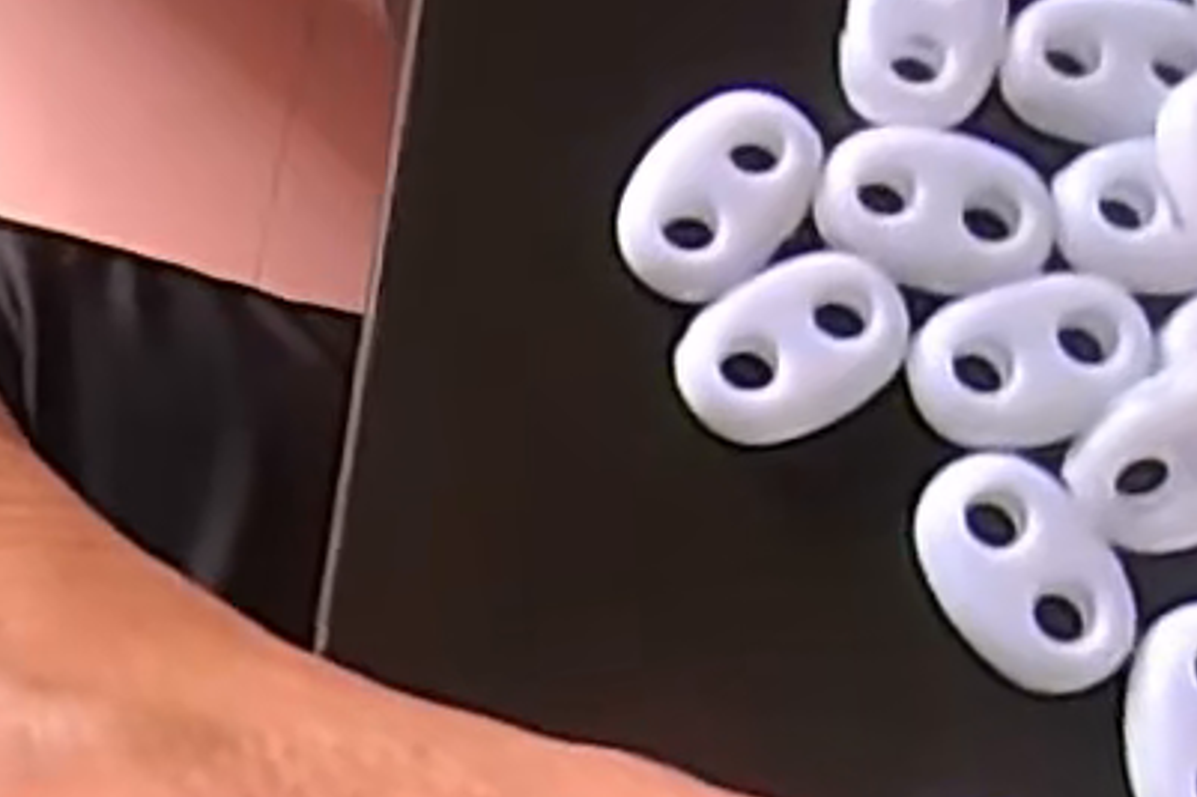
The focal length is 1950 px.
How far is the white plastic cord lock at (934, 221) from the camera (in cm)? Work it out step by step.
Endpoints: (813, 211), (1052, 211)
True size ≈ 2.3 cm
Apparent size = 1052 − 813 = 239 px
Depth = focal length × true size / apparent size = 1950 × 2.3 / 239 = 18.8 cm
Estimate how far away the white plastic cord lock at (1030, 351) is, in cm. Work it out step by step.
Endpoints: (906, 363), (1154, 363)
True size ≈ 2.3 cm
Apparent size = 1154 − 906 = 248 px
Depth = focal length × true size / apparent size = 1950 × 2.3 / 248 = 18.1 cm
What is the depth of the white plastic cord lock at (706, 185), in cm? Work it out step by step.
Endpoints: (797, 108), (638, 281)
True size ≈ 2.3 cm
Apparent size = √((797 − 638)² + (281 − 108)²) = 235 px
Depth = focal length × true size / apparent size = 1950 × 2.3 / 235 = 19.1 cm
